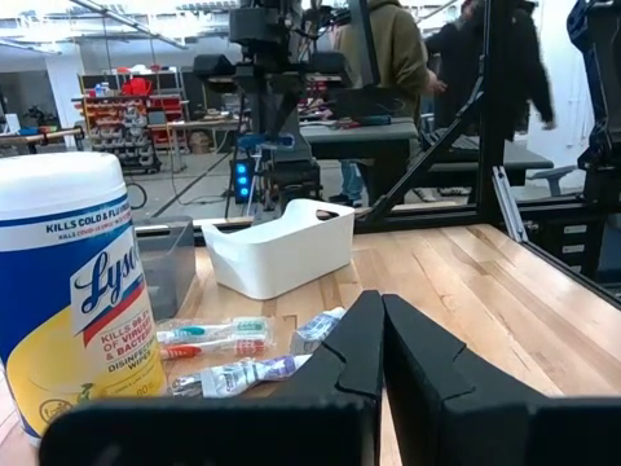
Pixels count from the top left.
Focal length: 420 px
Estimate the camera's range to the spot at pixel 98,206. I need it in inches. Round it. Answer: That's 10 in.
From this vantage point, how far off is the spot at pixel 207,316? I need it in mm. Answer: Roughly 465 mm.
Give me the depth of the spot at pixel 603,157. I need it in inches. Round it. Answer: Roughly 28 in.
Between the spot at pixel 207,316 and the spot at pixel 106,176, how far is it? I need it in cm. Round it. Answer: It comes to 24 cm.
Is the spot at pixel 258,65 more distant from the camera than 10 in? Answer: Yes
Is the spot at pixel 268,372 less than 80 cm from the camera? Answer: Yes
